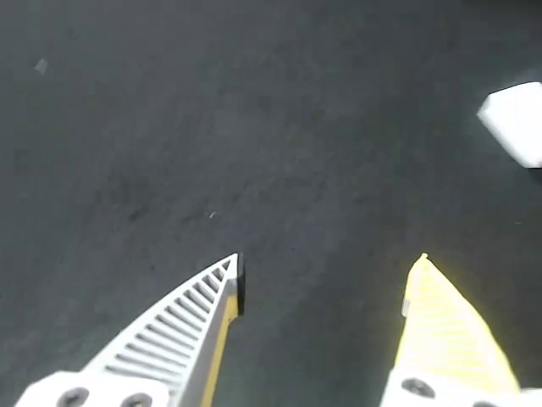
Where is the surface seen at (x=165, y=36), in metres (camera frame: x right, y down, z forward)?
(-0.067, -0.112, 0.267)

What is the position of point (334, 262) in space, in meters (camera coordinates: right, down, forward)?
(0.038, 0.033, 0.202)

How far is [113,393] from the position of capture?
7.0 cm

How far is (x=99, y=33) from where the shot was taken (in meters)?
0.271

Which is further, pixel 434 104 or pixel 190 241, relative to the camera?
pixel 434 104

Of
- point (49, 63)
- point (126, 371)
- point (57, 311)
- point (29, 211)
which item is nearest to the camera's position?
point (126, 371)

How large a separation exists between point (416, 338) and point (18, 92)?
275 millimetres

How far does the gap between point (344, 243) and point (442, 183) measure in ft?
0.218

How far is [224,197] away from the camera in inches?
8.62

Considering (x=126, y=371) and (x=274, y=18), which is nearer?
(x=126, y=371)

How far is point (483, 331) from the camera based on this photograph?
0.292 feet

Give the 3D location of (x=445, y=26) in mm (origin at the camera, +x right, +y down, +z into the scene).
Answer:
(123, -116, 260)

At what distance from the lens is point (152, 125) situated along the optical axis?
24.0 centimetres

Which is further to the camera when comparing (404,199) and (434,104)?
(434,104)

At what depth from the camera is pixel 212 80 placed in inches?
9.92

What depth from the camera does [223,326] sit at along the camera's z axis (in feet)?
0.341

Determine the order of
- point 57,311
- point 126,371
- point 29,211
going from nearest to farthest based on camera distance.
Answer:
point 126,371, point 57,311, point 29,211

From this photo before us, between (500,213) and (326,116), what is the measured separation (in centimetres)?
11.0

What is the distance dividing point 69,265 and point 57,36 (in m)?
0.168

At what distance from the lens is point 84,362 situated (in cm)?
18.8

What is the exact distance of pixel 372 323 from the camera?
0.189m

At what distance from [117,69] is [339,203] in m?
0.171

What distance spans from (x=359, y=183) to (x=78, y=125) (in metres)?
0.176
